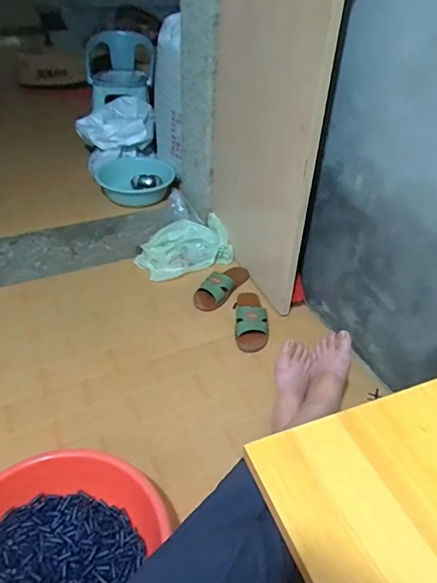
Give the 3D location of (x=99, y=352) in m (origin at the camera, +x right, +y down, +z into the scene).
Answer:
(-0.312, 0.161, 1.200)

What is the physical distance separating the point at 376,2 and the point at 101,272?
96.5cm

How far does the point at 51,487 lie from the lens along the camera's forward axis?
80.7 cm

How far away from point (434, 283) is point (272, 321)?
455 mm

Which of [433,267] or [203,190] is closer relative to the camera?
[433,267]

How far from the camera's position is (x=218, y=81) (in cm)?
130.2

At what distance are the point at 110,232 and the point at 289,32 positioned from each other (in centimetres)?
83.9

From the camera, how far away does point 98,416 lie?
1.00 meters

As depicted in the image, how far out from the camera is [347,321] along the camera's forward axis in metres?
1.21

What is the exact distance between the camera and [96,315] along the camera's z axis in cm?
127.6

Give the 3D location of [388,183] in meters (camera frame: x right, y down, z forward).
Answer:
(0.351, -0.223, 0.942)

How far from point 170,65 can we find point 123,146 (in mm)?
405

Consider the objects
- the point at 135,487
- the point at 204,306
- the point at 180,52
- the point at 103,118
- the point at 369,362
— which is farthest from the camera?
the point at 103,118

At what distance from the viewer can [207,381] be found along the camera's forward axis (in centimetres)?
106.9

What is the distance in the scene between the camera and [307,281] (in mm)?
1310

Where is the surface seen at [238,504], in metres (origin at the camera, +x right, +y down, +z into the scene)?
(0.022, 0.237, 0.508)

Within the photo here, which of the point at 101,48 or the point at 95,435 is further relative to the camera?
the point at 101,48

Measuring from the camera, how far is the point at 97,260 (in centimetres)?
146.9

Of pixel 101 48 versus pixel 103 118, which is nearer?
pixel 103 118

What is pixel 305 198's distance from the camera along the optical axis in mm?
1046

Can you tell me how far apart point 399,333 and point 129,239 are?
2.959 ft

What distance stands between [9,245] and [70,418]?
70.5 cm

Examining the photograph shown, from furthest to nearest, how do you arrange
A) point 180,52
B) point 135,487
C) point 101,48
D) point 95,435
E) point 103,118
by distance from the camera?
point 101,48 > point 103,118 > point 180,52 > point 95,435 > point 135,487
